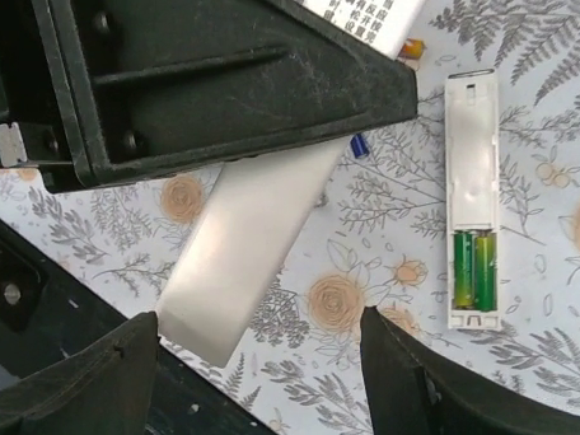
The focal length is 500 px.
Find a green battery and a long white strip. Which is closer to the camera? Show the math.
Green battery: pixel (485, 242), depth ≈ 28.7 cm
Long white strip: pixel (261, 202), depth ≈ 14.0 cm
Compare the depths: 14.0 < 28.7
Closer: long white strip
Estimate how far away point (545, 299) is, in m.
0.295
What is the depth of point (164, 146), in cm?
12.9
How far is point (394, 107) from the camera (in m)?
0.123
